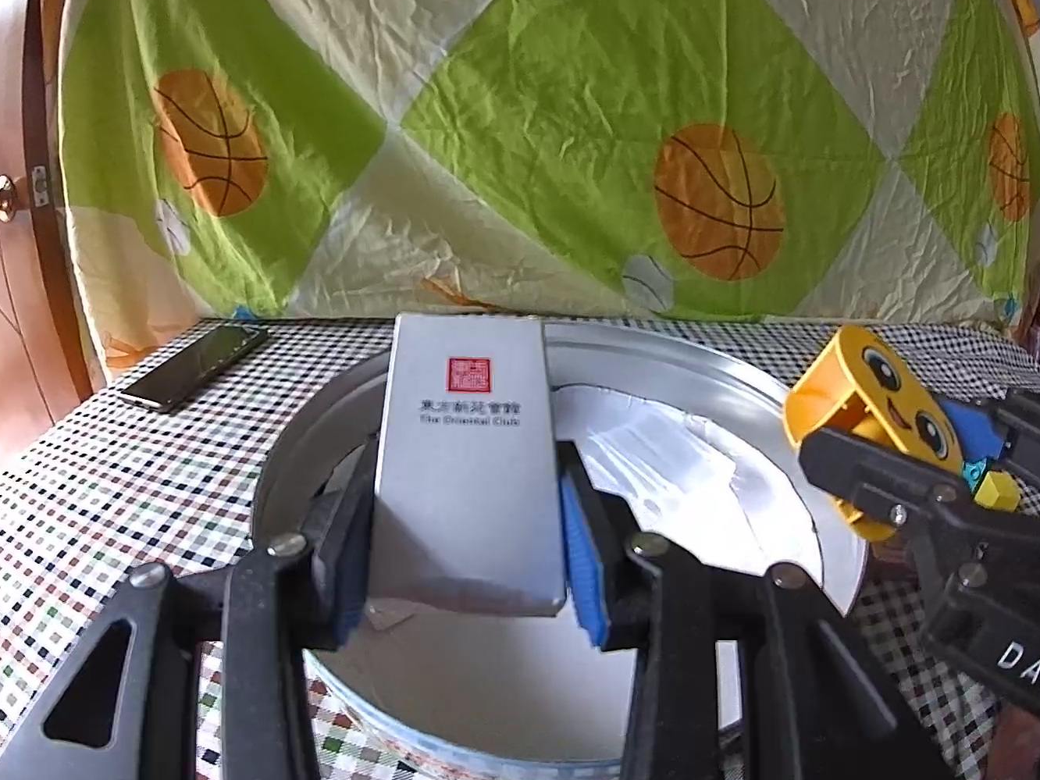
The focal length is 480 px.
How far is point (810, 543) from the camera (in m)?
0.169
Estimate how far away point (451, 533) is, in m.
0.091
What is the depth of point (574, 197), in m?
0.424
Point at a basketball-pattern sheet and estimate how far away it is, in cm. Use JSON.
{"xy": [675, 58], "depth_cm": 35.0}
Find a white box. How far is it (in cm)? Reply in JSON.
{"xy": [467, 500], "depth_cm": 9.6}
